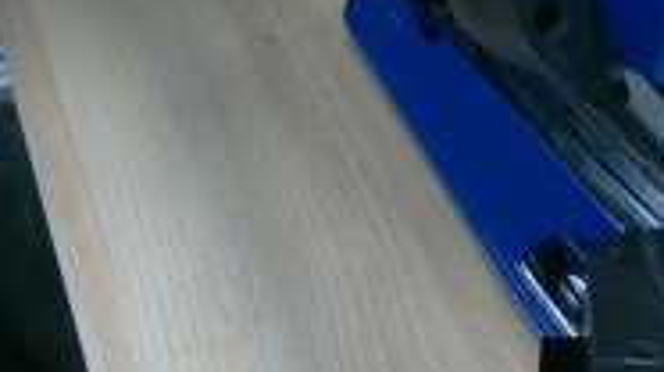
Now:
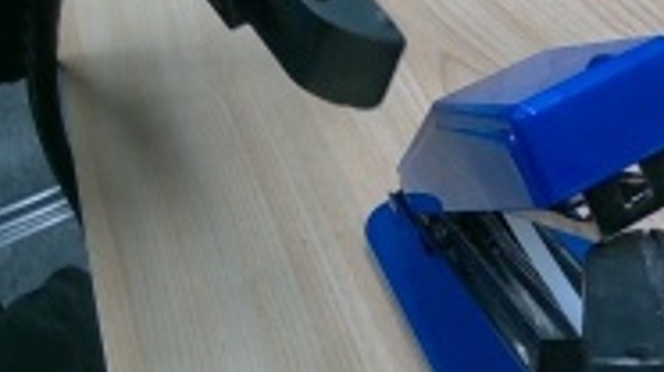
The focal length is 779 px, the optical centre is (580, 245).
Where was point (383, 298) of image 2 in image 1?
[372, 99]
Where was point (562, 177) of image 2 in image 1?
moved
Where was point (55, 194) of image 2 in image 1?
[5, 51]
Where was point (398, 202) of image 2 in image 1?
out of view
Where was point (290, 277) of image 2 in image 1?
[255, 79]
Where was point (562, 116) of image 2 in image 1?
moved
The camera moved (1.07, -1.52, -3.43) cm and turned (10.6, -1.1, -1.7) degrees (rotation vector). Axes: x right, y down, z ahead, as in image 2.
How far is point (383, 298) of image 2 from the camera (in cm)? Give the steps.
Match in image 1: (372, 99)
Lens distortion: small
Corrected for the turn = (372, 99) rotated by (-10.6, 1.1, 1.7) degrees = (394, 239)
Parallax in y = 239 - 298 = -59 px
Pixels from centre = 239 - 245 = -6 px
Depth = (focal length × move down - pixels from centre × move ahead) / parallax = (779 × (-1.52) - (-6) × (-3.43)) / (-59) = (-1184.08 - 20.58) / (-59) = -1204.66 / (-59) = 20.4 cm
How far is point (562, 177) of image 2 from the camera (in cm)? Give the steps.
Match in image 1: it moved, so can't triangulate
Depth by eye ≈ 8.2 cm
